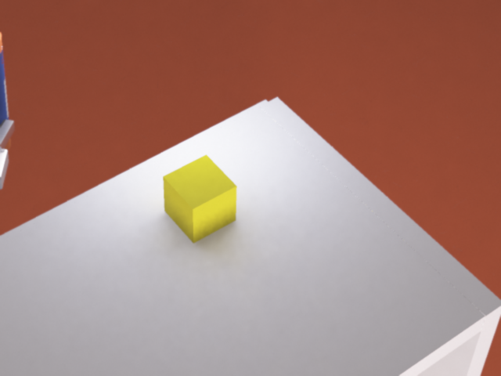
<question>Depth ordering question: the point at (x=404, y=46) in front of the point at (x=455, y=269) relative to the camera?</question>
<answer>Nope.</answer>
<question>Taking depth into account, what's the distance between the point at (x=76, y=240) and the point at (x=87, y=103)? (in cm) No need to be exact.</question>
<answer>Roughly 199cm.</answer>
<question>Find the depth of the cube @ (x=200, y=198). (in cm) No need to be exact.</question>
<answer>Roughly 75cm.</answer>
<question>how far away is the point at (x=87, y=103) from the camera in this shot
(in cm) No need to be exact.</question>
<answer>Roughly 272cm.</answer>
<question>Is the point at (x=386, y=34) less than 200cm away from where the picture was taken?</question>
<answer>Nope.</answer>
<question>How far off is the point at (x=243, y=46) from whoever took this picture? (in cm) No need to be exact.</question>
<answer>Roughly 288cm.</answer>
